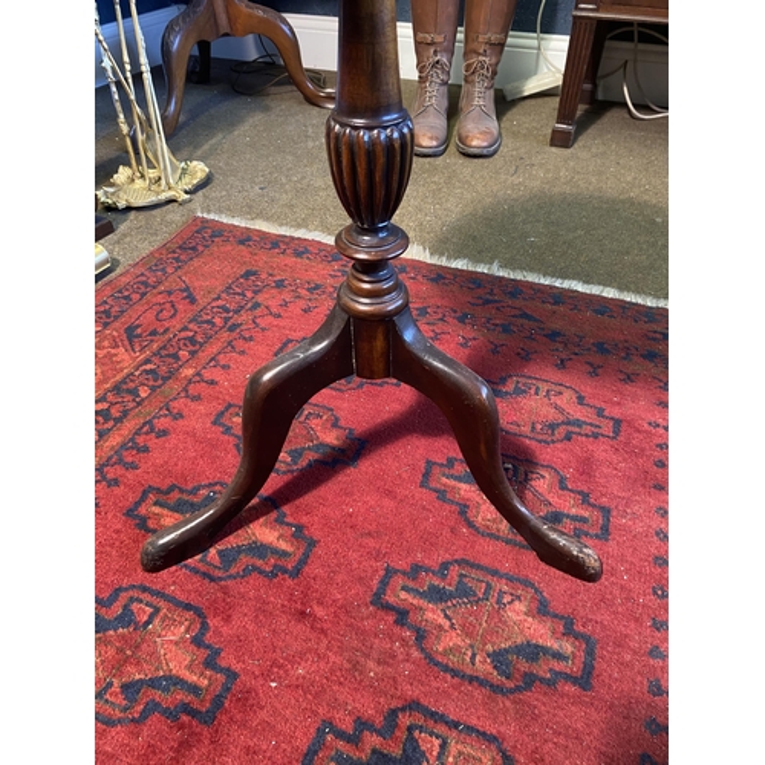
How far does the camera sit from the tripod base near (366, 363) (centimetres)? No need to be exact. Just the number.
96
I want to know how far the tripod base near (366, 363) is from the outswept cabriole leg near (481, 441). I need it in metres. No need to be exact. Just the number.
0.13
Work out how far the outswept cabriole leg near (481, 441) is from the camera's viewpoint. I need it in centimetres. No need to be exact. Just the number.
97
